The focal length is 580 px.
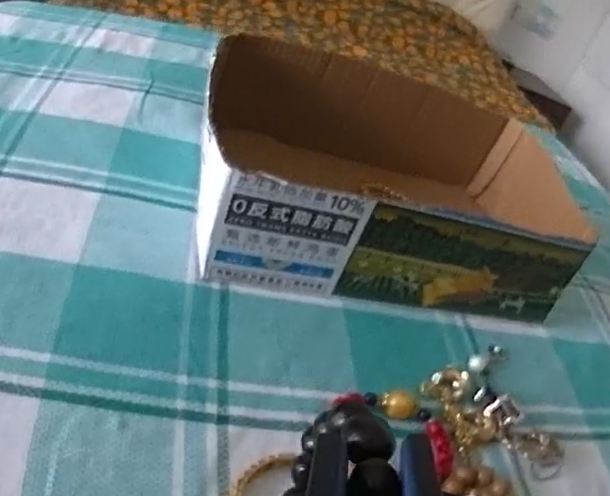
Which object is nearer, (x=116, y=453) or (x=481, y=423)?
(x=116, y=453)

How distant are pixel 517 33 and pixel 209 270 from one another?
276.2 cm

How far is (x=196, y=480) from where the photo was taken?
24.1 cm

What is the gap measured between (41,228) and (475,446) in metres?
0.294

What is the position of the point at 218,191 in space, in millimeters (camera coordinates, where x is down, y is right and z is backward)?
(-32, -48, -320)

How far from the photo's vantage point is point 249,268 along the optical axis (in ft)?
1.142

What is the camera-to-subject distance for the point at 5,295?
285mm

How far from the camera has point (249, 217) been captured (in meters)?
0.325

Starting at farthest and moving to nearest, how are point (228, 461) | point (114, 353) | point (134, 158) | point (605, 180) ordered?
1. point (605, 180)
2. point (134, 158)
3. point (114, 353)
4. point (228, 461)

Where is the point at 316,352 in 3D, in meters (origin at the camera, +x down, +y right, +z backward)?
(0.061, 0.006, -0.330)

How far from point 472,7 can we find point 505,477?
2.468 metres

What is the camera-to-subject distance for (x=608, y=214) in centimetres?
68.7

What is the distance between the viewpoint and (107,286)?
0.317 meters

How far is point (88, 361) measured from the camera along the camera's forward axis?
27.3 cm

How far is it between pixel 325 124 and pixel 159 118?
0.147 meters

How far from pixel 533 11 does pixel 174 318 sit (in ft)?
9.251

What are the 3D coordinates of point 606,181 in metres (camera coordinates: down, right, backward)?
(-0.347, 1.425, -2.475)

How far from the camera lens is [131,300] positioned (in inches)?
12.38

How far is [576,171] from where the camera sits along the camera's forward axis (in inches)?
30.79

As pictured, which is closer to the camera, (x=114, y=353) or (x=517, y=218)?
(x=114, y=353)

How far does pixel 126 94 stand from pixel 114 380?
322 mm

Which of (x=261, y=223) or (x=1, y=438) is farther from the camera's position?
(x=261, y=223)

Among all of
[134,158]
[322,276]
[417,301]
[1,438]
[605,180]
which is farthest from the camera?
[605,180]
